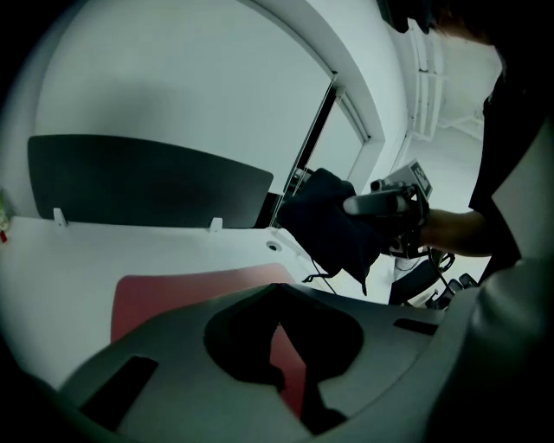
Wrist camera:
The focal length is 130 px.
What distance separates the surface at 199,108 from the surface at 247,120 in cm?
about 20.1 centimetres
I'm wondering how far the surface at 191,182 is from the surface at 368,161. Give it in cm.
about 150.2 centimetres
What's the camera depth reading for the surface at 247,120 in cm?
about 47.4 centimetres
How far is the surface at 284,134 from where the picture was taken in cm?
about 60.8 centimetres
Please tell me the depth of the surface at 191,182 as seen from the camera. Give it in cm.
about 32.4 centimetres
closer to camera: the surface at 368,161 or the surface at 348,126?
the surface at 348,126
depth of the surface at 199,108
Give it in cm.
about 34.8 centimetres
